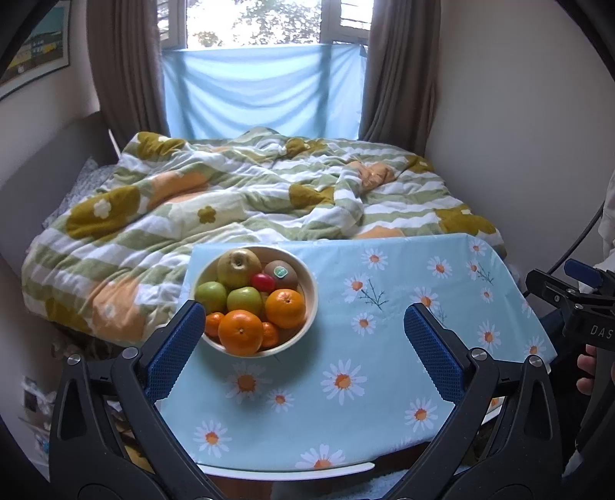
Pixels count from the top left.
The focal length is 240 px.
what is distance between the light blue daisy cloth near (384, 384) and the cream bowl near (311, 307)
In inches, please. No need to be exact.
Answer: 6 in.
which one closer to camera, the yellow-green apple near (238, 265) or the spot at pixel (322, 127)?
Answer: The yellow-green apple near (238, 265).
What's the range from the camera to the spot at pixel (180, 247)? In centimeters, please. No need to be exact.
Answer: 69 cm.
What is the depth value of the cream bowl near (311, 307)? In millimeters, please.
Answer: 333 mm.
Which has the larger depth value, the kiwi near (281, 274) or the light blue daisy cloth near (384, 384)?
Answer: The kiwi.
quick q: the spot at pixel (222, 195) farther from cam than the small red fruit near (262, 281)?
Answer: Yep.
